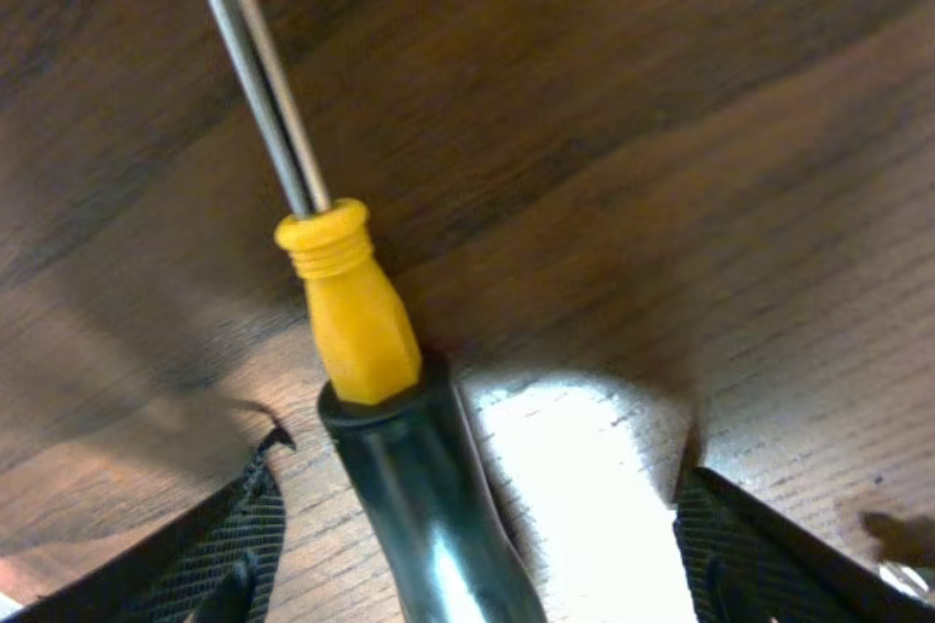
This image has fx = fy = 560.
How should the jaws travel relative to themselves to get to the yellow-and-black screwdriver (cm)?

left: 1.0 centimetres, up: 3.1 centimetres and back: 1.4 centimetres

